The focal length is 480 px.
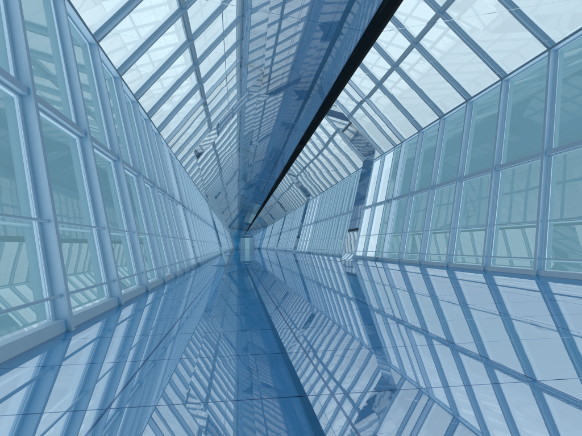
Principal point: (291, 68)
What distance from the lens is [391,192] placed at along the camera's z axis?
3724cm

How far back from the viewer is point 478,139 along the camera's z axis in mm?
36243

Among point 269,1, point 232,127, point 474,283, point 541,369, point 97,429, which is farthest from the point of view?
point 232,127

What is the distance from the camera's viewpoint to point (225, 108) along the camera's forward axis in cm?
1238

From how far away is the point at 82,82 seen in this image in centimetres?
2863

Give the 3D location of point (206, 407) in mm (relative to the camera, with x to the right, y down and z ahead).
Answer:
(-368, 1483, 2099)

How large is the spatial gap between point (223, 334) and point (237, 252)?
54109 millimetres

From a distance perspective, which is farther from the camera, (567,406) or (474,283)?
(474,283)

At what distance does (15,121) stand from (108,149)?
25.0 metres

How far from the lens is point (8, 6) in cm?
524

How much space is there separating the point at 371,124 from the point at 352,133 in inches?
37.9

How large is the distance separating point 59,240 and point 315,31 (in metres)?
4.37

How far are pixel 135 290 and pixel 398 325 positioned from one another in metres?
4.70

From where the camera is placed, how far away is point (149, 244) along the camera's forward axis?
32.7 meters

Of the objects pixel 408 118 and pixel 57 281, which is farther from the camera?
pixel 408 118

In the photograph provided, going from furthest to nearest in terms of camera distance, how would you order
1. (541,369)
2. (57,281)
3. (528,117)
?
(528,117)
(57,281)
(541,369)

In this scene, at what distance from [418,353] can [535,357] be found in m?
0.67

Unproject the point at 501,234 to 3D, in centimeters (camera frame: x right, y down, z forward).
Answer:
(1398, 1106, 3203)

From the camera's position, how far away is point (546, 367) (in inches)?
101

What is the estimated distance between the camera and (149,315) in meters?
5.07

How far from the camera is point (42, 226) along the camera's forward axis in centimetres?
452

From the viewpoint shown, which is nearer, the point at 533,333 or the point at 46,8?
the point at 533,333

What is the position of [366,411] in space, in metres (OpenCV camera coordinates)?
(0.31, 1.42, 1.99)
